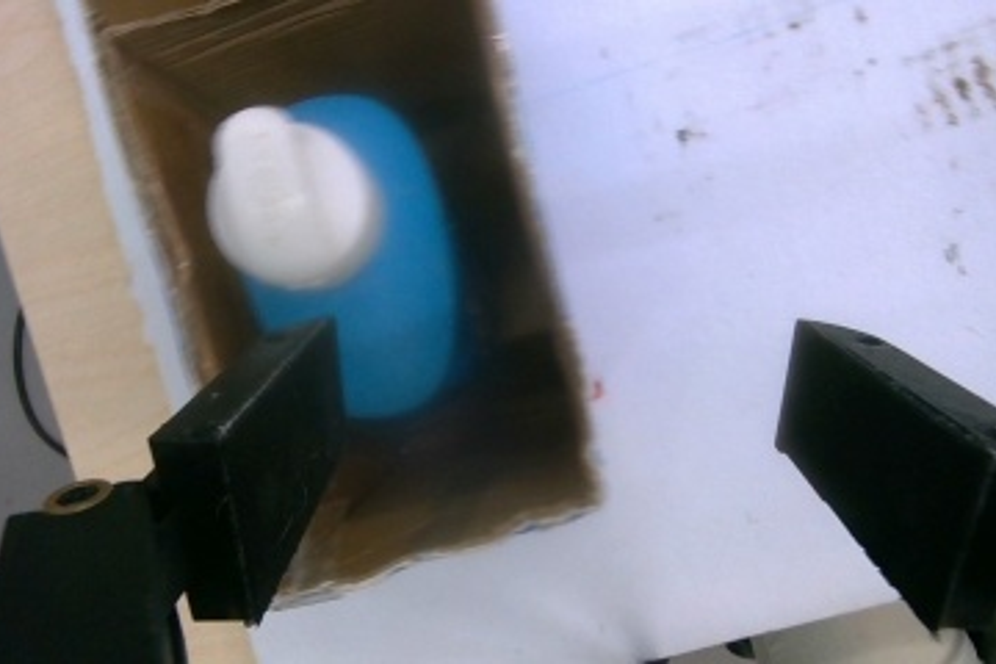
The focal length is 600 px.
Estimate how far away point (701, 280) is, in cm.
30.3
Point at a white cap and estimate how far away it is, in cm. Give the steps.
Pixel: (291, 195)
Endpoints: (286, 285), (304, 123)
Apparent size = sqrt((304 - 286)**2 + (285 - 123)**2) = 163 px
Physical size ~ 3.2 cm
Depth = focal length * physical size / apparent size = 600 * 3.2 / 163 = 11.8 cm
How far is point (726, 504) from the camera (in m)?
0.306
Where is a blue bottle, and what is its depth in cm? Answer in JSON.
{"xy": [394, 319], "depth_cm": 14.6}
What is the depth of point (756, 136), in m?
0.299
